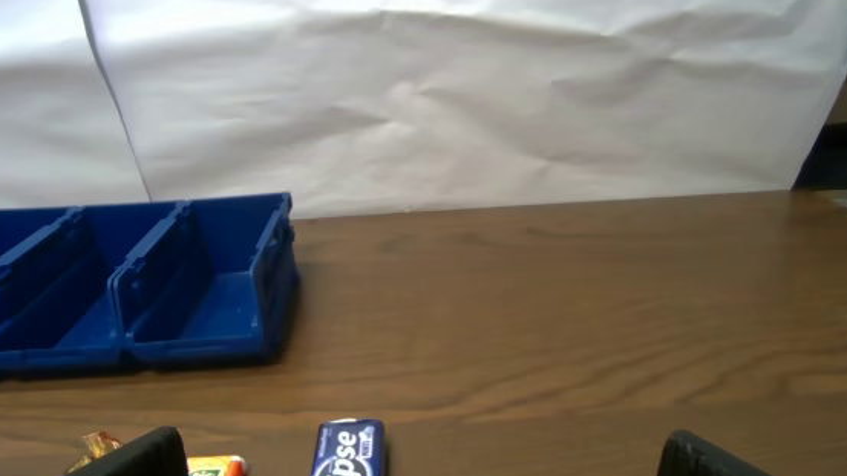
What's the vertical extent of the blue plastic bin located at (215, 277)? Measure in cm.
approximately 8.0 centimeters

